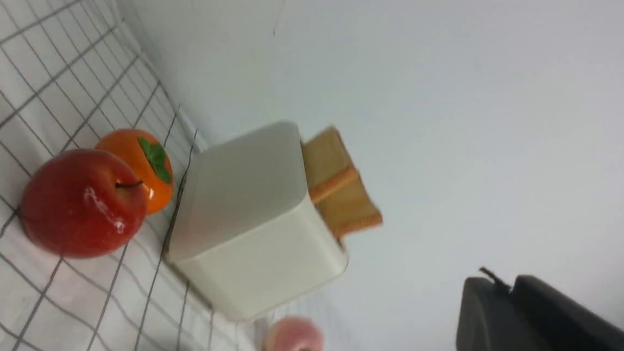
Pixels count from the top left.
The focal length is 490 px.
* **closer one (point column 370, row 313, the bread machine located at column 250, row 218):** bread machine located at column 250, row 218
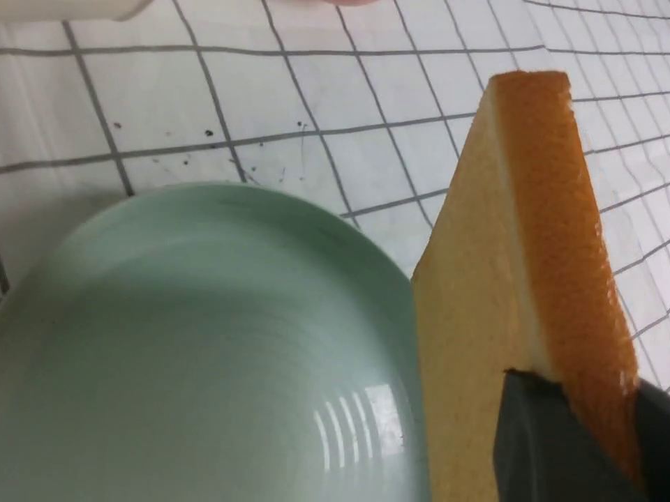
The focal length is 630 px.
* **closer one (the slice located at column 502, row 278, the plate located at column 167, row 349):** slice
